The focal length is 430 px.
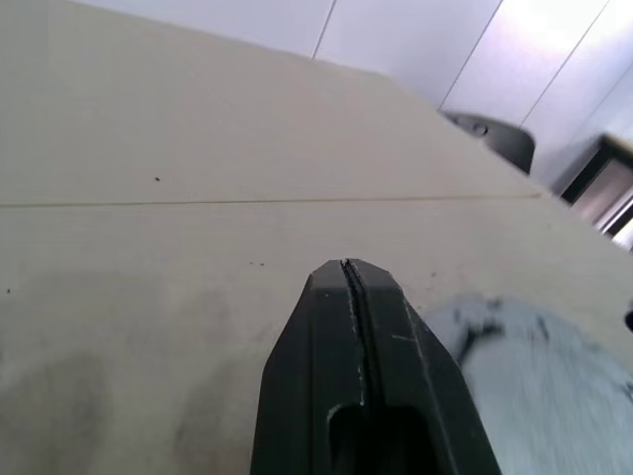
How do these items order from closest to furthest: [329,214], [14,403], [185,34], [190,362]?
[14,403], [190,362], [329,214], [185,34]

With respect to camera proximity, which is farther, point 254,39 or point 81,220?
point 254,39

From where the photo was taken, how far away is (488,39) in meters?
0.896

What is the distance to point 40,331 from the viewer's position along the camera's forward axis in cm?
16.0

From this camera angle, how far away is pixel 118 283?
19.3cm

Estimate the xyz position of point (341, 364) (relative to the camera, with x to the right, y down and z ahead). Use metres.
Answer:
(0.004, 0.019, 0.061)

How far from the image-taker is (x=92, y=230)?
21.2cm

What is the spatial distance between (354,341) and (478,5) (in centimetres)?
95.5

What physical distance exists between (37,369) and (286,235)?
0.158 metres

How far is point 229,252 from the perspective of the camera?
0.787ft

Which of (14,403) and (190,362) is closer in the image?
(14,403)

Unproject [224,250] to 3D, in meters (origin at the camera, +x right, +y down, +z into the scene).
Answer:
(-0.053, 0.008, 0.239)

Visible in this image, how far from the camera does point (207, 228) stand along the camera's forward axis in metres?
0.249

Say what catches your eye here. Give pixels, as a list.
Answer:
- blurred grey drum [543,376]

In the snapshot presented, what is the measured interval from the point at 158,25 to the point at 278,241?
16.24 inches

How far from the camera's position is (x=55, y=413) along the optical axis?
0.139 meters

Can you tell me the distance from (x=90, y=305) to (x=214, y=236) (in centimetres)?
8.3

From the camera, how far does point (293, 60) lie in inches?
25.39
